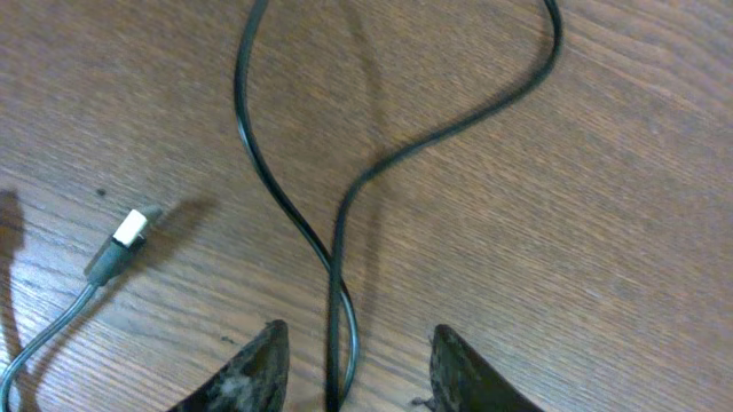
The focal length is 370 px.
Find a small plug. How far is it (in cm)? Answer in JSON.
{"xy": [120, 247], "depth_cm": 12.7}
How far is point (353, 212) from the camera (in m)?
0.139
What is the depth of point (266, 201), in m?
0.138
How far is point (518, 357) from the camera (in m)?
0.137
